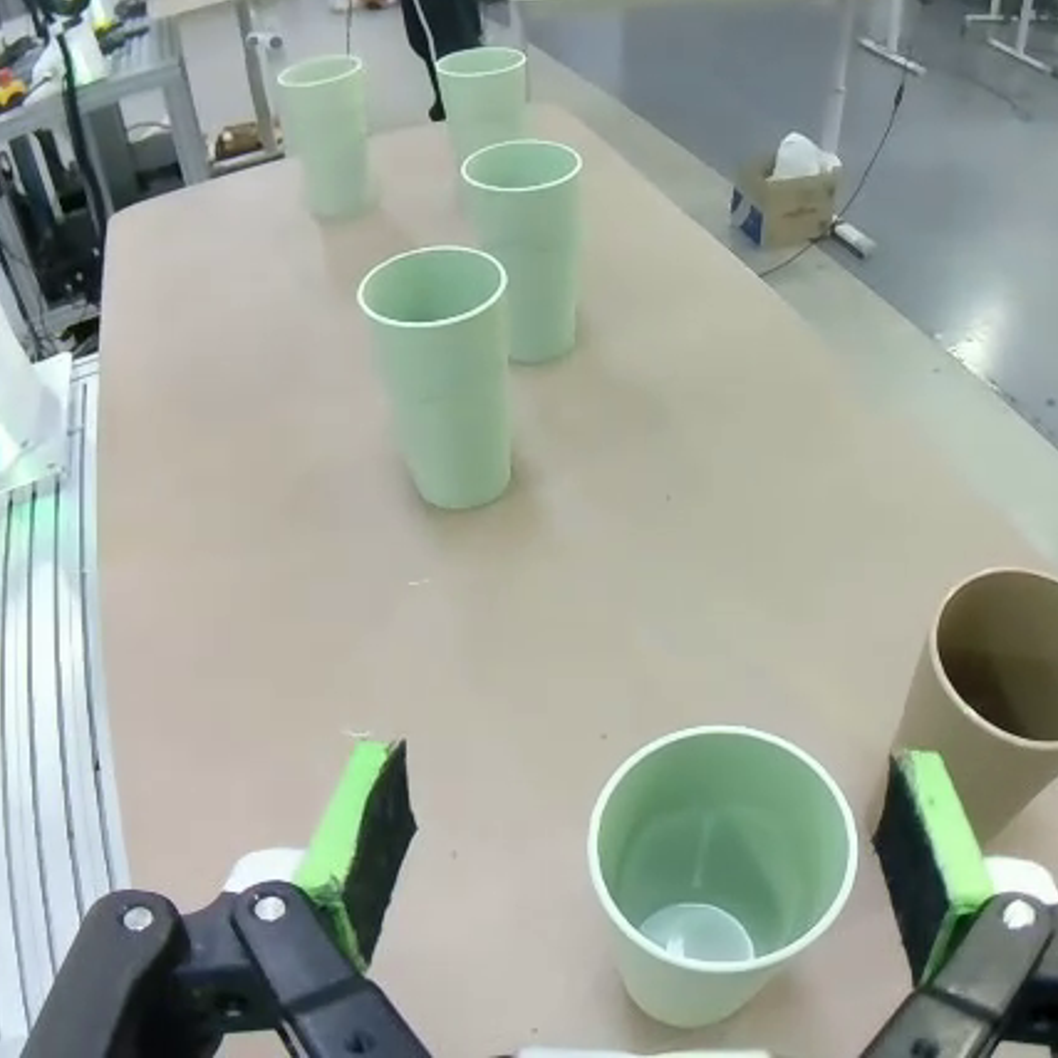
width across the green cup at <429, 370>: 0.074m.
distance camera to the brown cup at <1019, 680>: 0.372m.
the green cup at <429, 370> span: 0.173m.
